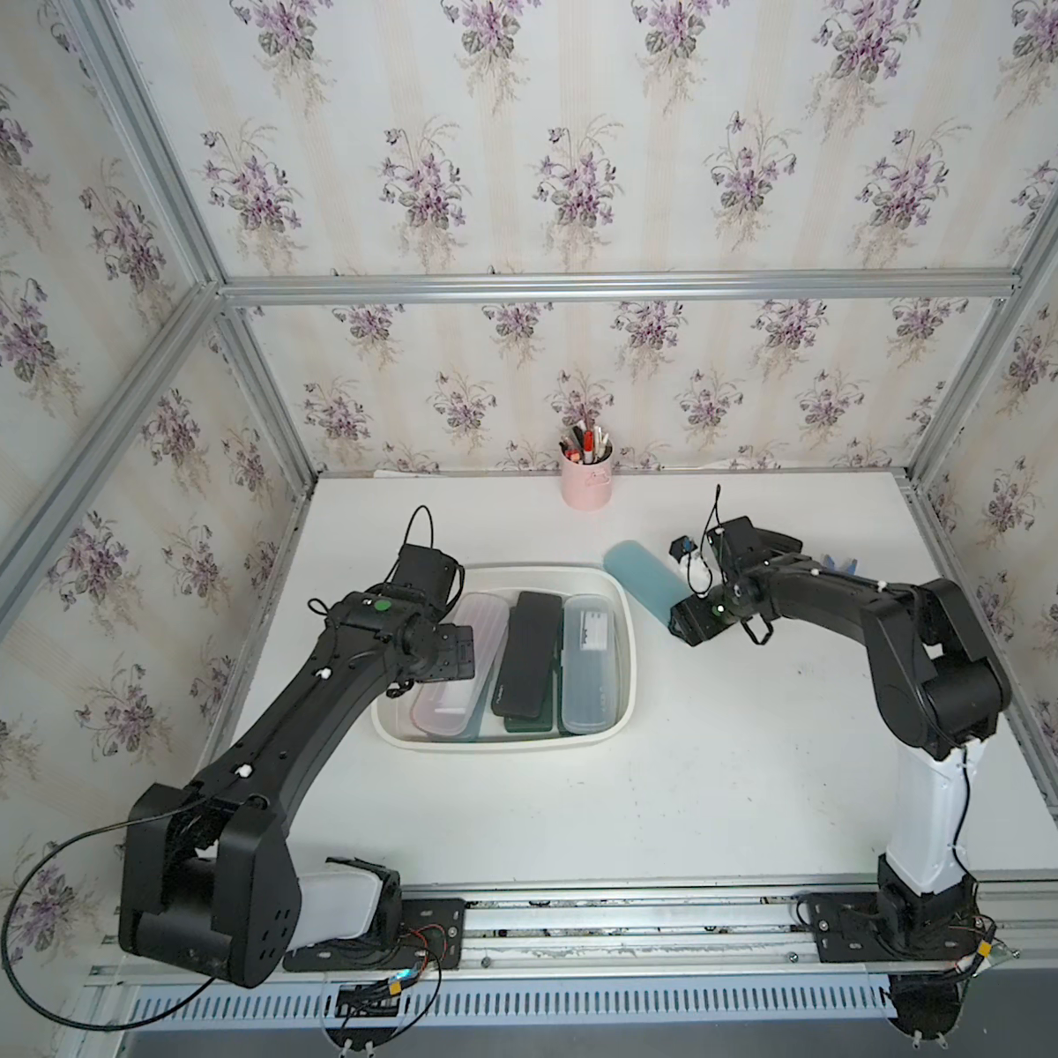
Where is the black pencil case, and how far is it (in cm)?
(531, 636), 95.5 cm
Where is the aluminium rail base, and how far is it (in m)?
(539, 957), 0.734 m
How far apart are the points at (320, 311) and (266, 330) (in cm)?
9.4
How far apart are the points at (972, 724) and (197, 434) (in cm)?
103.6
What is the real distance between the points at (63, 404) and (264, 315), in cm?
36.5
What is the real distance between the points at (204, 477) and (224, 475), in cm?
4.8
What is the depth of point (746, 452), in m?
1.25
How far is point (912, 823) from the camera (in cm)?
62.5
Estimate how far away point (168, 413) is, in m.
0.88
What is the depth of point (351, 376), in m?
1.10
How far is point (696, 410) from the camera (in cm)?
117.8
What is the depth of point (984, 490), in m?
1.11
